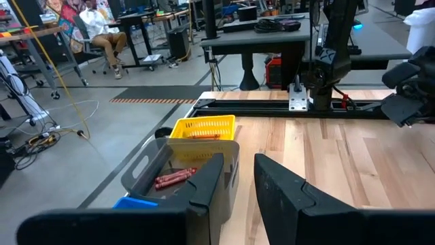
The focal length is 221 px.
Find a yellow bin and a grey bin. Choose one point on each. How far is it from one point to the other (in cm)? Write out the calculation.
Yellow bin: pixel (202, 128), depth ≈ 59.2 cm
Grey bin: pixel (177, 166), depth ≈ 50.7 cm
Gap in the image plane ≈ 10.2 cm
Depth gap = 59.2 − 50.7 = 8.5 cm
Total distance = √(gap in the image plane² + depth gap²) = √(10.2² + 8.5²) = 13.3 cm
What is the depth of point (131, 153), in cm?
205.8
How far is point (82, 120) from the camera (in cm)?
277.3
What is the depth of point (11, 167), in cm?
206.6
